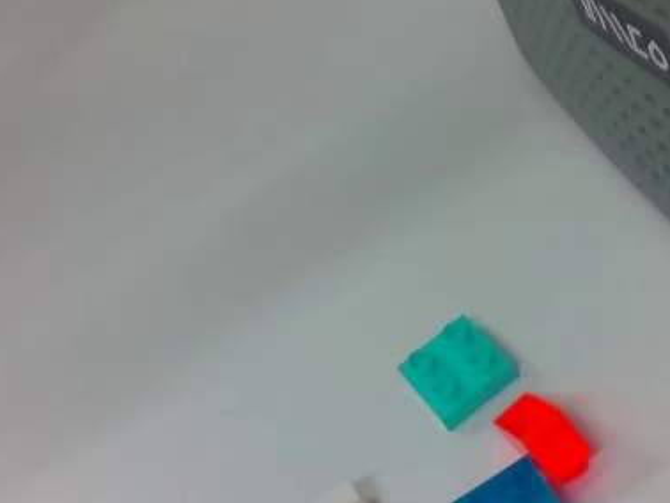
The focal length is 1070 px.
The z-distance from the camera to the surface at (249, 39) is 57.9 centimetres.
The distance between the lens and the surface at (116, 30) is 65.0 centimetres.
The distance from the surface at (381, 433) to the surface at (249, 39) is 27.2 centimetres.
